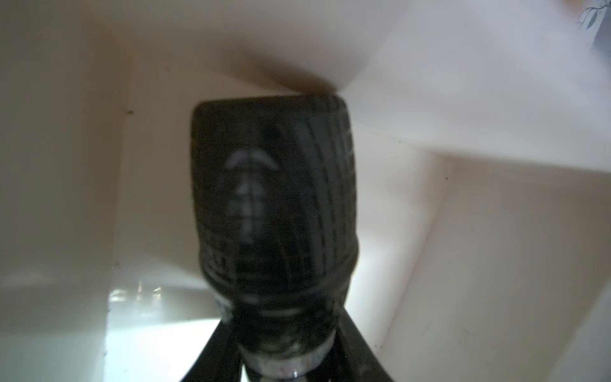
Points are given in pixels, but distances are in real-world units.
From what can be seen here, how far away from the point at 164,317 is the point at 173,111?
82 millimetres

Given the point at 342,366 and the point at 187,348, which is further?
the point at 187,348

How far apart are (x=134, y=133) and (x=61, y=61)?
0.023 metres

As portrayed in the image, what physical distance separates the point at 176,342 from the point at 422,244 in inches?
5.15

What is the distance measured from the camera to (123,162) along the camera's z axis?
0.232ft

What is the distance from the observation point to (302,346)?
0.195 feet

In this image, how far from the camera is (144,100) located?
6.7 centimetres

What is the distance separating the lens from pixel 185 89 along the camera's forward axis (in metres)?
0.069

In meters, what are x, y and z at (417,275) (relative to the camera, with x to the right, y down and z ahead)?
(0.068, 0.044, 0.115)

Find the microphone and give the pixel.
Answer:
[274, 211]

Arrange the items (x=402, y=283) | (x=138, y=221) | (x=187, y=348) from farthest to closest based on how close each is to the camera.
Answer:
1. (x=402, y=283)
2. (x=187, y=348)
3. (x=138, y=221)

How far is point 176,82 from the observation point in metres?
0.067

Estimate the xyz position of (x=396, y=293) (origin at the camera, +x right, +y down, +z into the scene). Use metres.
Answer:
(0.061, 0.057, 0.123)

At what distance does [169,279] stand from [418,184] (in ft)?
0.400

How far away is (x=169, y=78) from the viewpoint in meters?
0.067

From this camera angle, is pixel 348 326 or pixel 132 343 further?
pixel 132 343

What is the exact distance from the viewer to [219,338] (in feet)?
0.213

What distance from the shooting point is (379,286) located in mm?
120
